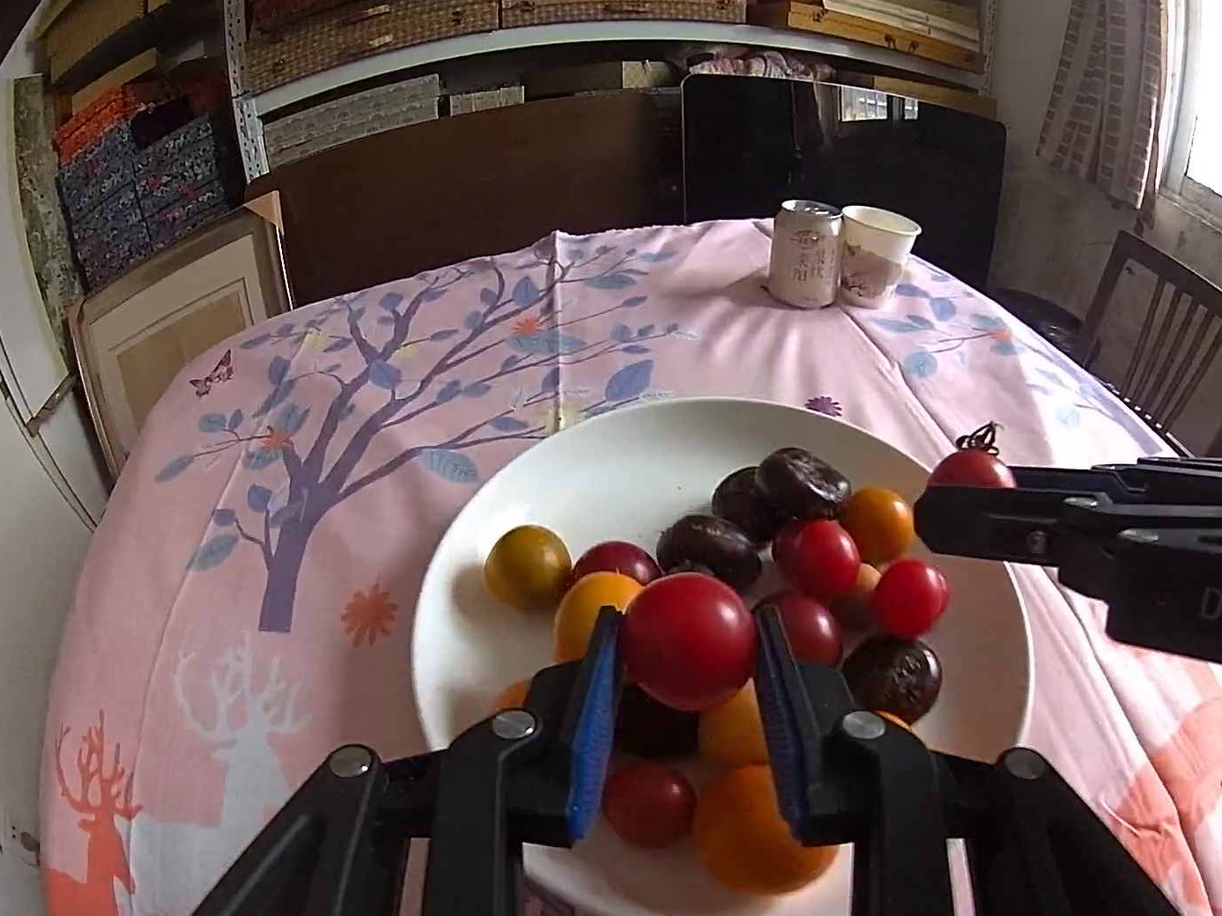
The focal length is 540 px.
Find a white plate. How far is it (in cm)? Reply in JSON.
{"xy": [622, 472], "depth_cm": 28.0}
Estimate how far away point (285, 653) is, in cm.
20.7
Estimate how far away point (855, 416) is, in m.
0.350
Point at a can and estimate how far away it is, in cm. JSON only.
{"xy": [803, 274], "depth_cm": 44.3}
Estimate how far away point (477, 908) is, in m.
0.043
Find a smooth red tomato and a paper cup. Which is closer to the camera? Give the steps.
Smooth red tomato: pixel (685, 635), depth ≈ 10.5 cm
Paper cup: pixel (877, 238), depth ≈ 41.8 cm
Depths: 10.5 < 41.8
Closer: smooth red tomato
